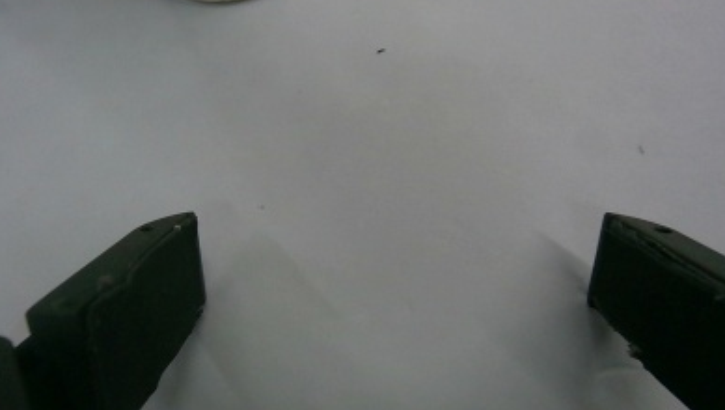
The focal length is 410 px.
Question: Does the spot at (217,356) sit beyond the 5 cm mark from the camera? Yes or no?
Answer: yes

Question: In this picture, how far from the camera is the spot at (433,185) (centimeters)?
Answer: 11.3 cm.

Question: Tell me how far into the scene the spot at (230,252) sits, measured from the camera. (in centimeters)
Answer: 10.5 cm or so.

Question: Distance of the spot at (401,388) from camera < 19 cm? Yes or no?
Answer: yes

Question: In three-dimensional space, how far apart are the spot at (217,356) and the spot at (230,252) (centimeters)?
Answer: Somewhere around 2.5 cm.

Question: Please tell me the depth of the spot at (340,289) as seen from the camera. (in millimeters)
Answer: Roughly 100 mm.

